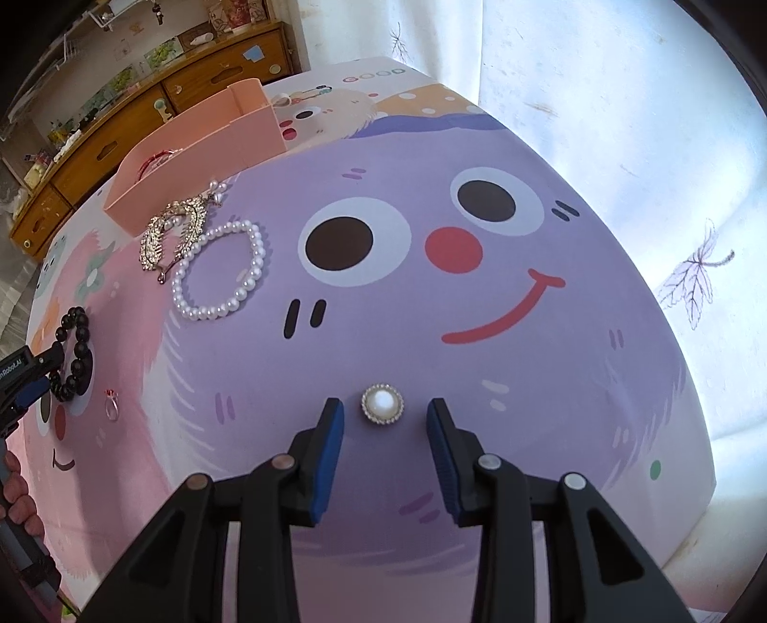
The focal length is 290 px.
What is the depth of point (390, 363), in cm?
13.9
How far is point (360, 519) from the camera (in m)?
0.113
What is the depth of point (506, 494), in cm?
6.2
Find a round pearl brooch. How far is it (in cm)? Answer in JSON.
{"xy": [382, 404], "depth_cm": 12.7}
